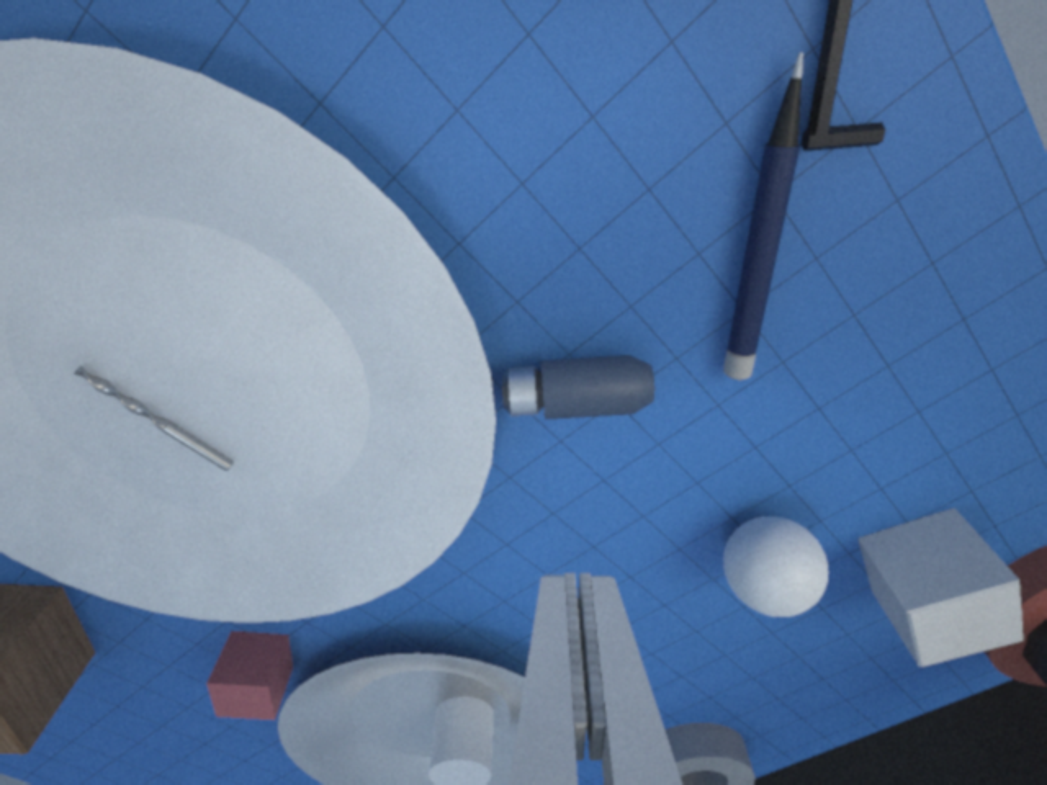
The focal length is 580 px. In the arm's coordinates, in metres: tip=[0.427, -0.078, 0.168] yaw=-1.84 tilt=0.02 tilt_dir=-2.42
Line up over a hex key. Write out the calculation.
Hex key: at (826, 90)
Spot straight below the gripper: (555, 384)
Gap right in the image ~ 0.072 m
Gap up in the image ~ 0.087 m
Image right, in the arm's axes = (cos(yaw), sin(yaw)) = (cos(-1.84), sin(-1.84)) = (-0.266, -0.964)
Image up, in the arm's axes = (-sin(yaw), cos(yaw)) = (0.964, -0.266)
Move = gap right * image right + gap up * image up = 0.072 * (-0.266, -0.964) + 0.087 * (0.964, -0.266) = (0.065, -0.093) m
Target = tip + move = (0.427, -0.078) + (0.065, -0.093) = (0.492, -0.171) m
Distance to move = sqrt(0.065**2 + (-0.093)**2) = 0.113 m
Lined up before moving (within 0.02 m)? 0.113 >= 0.02, so no
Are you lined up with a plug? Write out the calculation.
Plug: at (579, 388)
Spot straight below the gripper: (555, 384)
Gap right in the image ~ 0.008 m
Gap up in the image ~ -0.001 m
Image right, in the arm's axes = (cos(yaw), sin(yaw)) = (cos(-1.84), sin(-1.84)) = (-0.266, -0.964)
Image up, in the arm's axes = (-sin(yaw), cos(yaw)) = (0.964, -0.266)
Move = gap right * image right + gap up * image up = 0.008 * (-0.266, -0.964) + (-0.001) * (0.964, -0.266) = (-0.003, -0.007) m
Target = tip + move = (0.427, -0.078) + (-0.003, -0.007) = (0.424, -0.085) m
Distance to move = sqrt((-0.003)**2 + (-0.007)**2) = 0.008 m
Lined up (within 0.02 m)? 0.008 < 0.02, so yes
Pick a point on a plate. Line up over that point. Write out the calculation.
Plate: at (223, 342)
Spot straight below the gripper: (555, 384)
Gap right in the image ~ -0.115 m
Gap up in the image ~ 0.009 m
Image right, in the arm's axes = (cos(yaw), sin(yaw)) = (cos(-1.84), sin(-1.84)) = (-0.266, -0.964)
Image up, in the arm's axes = (-sin(yaw), cos(yaw)) = (0.964, -0.266)
Move = gap right * image right + gap up * image up = -0.115 * (-0.266, -0.964) + 0.009 * (0.964, -0.266) = (0.039, 0.108) m
Target = tip + move = (0.427, -0.078) + (0.039, 0.108) = (0.466, 0.030) m
Distance to move = sqrt(0.039**2 + 0.108**2) = 0.115 m
Lined up before moving (within 0.02 m)? 0.115 >= 0.02, so no
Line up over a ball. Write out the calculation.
Ball: at (776, 566)
Spot straight below the gripper: (555, 384)
Gap right in the image ~ 0.086 m
Gap up in the image ~ -0.074 m
Image right, in the arm's axes = (cos(yaw), sin(yaw)) = (cos(-1.84), sin(-1.84)) = (-0.266, -0.964)
Image up, in the arm's axes = (-sin(yaw), cos(yaw)) = (0.964, -0.266)
Move = gap right * image right + gap up * image up = 0.086 * (-0.266, -0.964) + (-0.074) * (0.964, -0.266) = (-0.094, -0.063) m
Target = tip + move = (0.427, -0.078) + (-0.094, -0.063) = (0.333, -0.141) m
Distance to move = sqrt((-0.094)**2 + (-0.063)**2) = 0.113 m
Lined up before moving (within 0.02 m)? 0.113 >= 0.02, so no
